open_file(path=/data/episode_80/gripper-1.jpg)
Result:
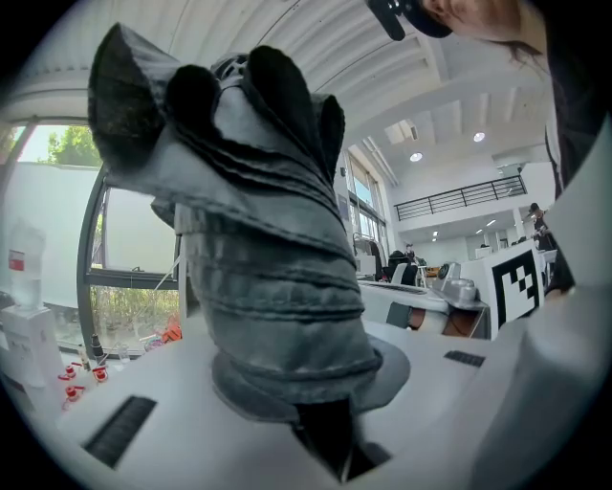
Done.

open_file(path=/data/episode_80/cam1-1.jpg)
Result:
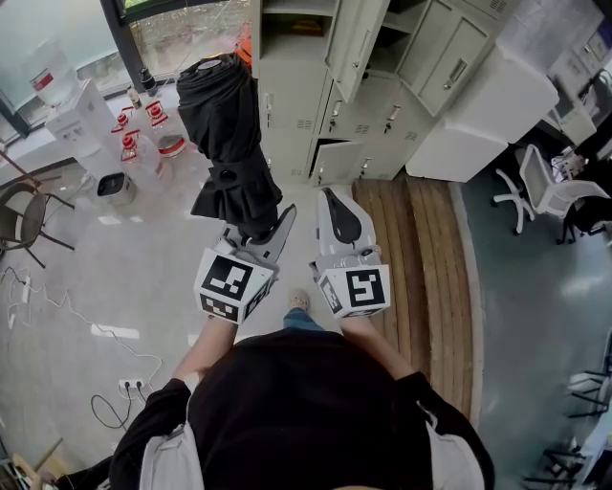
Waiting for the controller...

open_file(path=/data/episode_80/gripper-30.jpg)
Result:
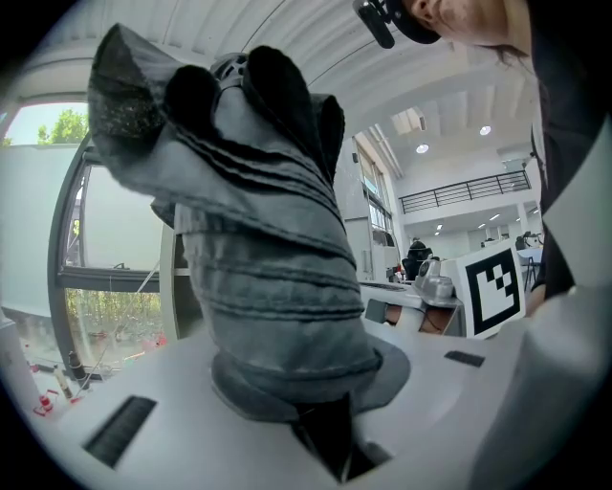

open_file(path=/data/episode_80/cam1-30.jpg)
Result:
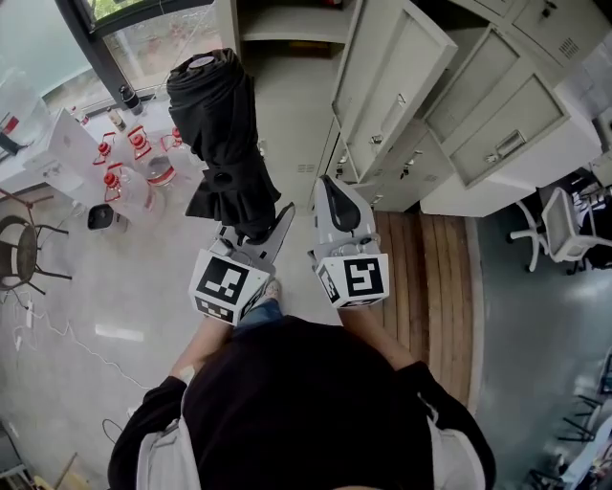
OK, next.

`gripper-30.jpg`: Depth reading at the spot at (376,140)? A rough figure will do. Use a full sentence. The estimated depth of the spot at (376,140) from the camera is 13 feet.
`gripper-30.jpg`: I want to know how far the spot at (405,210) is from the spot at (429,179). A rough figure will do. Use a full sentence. The distance from the spot at (405,210) to the spot at (429,179) is 6 feet.
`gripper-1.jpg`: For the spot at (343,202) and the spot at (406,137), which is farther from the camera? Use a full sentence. From the camera's viewpoint, the farther of the spot at (343,202) and the spot at (406,137) is the spot at (406,137).
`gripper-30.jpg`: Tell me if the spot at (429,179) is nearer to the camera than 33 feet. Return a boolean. True
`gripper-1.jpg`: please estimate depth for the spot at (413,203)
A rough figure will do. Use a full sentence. The spot at (413,203) sits 17 feet from the camera.
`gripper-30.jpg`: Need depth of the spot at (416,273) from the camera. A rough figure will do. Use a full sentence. The camera depth at the spot at (416,273) is 5 feet.
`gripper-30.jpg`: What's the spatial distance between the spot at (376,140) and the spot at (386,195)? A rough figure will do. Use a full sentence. The spot at (386,195) lies at a distance from the spot at (376,140) of about 7 feet.
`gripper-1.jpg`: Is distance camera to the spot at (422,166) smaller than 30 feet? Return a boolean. True
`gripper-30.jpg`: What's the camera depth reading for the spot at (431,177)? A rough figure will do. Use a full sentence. The camera sees the spot at (431,177) at a depth of 15 feet.
